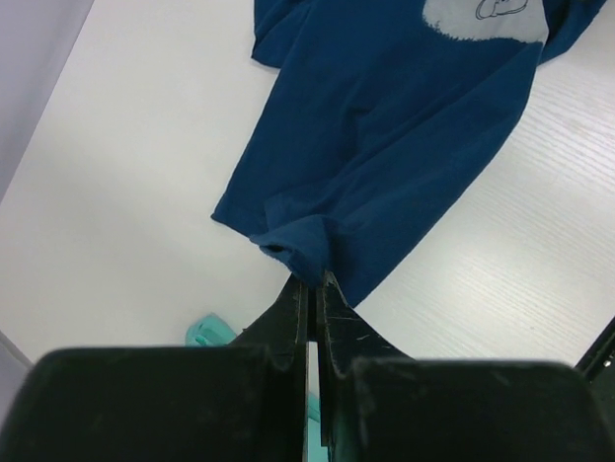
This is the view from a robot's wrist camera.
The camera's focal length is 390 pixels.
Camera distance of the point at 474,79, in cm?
34.8 cm
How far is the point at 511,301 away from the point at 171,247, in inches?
14.9 in
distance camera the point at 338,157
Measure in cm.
39.6 cm
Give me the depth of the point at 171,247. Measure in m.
0.471 m
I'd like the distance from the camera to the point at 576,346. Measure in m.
0.341 m
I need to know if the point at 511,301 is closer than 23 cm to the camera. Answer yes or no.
No
